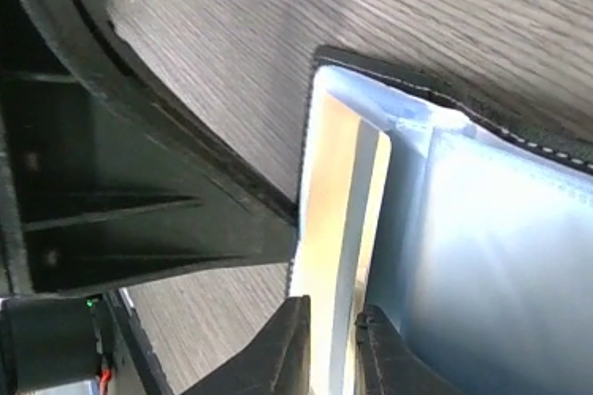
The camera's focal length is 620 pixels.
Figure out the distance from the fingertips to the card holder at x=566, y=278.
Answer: 64mm
